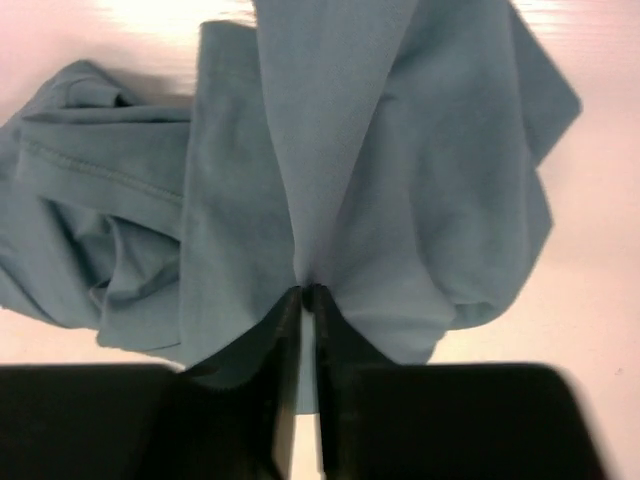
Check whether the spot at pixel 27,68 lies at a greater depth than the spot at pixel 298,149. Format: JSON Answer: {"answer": true}
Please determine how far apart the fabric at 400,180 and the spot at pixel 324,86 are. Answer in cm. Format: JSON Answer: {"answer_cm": 5.4}
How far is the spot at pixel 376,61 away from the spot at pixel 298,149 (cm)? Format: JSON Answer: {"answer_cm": 4.9}
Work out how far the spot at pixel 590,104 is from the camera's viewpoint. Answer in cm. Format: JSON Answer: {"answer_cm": 18.6}
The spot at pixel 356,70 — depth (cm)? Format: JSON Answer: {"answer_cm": 16.4}
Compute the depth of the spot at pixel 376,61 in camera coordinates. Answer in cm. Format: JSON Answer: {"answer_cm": 16.3}
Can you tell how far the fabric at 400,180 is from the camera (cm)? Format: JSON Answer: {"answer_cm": 18.4}
